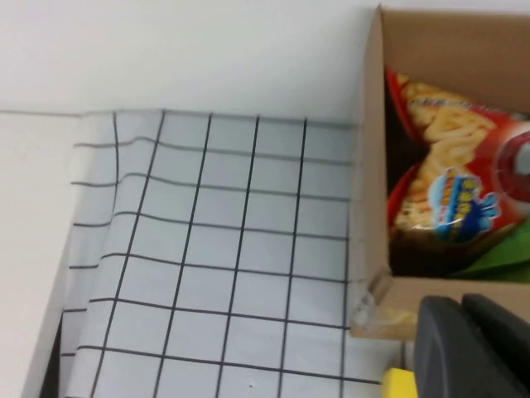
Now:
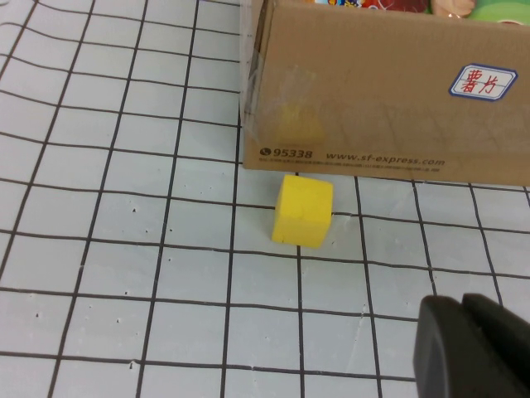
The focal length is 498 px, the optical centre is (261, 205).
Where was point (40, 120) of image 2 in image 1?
[167, 284]
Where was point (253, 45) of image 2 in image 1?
[367, 288]
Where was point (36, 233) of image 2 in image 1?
out of view
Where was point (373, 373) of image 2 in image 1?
out of view
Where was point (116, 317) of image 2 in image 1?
out of view
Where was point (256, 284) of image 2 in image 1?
out of view
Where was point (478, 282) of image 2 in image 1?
out of view
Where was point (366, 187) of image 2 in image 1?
hidden
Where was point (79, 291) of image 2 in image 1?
out of view
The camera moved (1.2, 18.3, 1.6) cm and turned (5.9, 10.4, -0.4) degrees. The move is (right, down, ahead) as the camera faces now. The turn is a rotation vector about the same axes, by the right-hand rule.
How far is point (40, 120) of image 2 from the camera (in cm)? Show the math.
Same point in image 1: (167, 284)
Lens distortion: small
With the camera's turn undone = (167, 284) rotated by (-5.9, -10.4, 0.4) degrees = (65, 343)
Parallax in y = 343 - 120 = 223 px
Pixels from centre = 343 - 205 = 138 px
Depth = (focal length * move down - pixels from centre * move ahead) / parallax = (498 * 18.3 - 138 * 1.6) / 223 = (9113.4 - 220.8) / 223 = 8892.6 / 223 = 39.9 cm
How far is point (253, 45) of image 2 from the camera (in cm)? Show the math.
Same point in image 1: (367, 288)
Lens distortion: small
With the camera's turn undone = (367, 288) rotated by (-5.9, -10.4, 0.4) degrees = (276, 340)
Parallax in y = 340 - 45 = 295 px
Pixels from centre = 340 - 205 = 135 px
Depth = (focal length * move down - pixels from centre * move ahead) / parallax = (498 * 18.3 - 135 * 1.6) / 295 = (9113.4 - 216) / 295 = 8897.4 / 295 = 30.2 cm
